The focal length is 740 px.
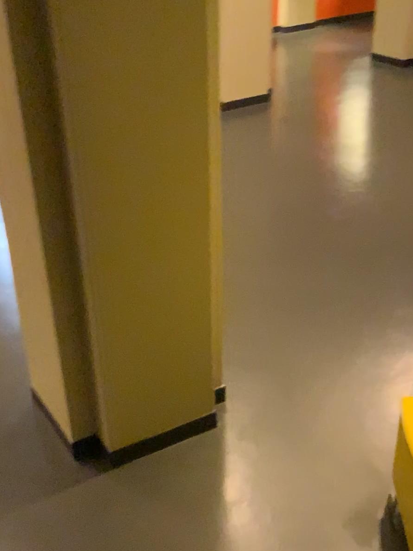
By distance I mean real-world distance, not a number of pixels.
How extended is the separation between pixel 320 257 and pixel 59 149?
266 centimetres

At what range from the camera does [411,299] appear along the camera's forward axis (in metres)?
4.47

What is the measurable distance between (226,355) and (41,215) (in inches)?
60.6

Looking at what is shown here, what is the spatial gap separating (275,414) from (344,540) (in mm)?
800

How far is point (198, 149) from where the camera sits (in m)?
2.85

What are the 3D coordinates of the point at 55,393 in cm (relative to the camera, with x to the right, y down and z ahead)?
(-66, 52, 323)

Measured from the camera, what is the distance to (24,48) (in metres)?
2.48

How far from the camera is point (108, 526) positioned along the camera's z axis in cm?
297

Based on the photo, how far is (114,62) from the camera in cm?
252

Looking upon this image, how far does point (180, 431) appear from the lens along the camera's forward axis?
343 centimetres

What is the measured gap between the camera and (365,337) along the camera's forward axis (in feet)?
13.6

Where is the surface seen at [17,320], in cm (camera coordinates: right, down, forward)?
(-93, 22, 361)

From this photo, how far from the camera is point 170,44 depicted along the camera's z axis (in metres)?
2.60

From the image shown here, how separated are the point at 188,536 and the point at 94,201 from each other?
4.48 ft

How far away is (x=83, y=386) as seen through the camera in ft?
10.4

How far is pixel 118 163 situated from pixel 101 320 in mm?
642

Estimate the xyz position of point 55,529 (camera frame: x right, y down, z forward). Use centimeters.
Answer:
(-61, 103, 295)
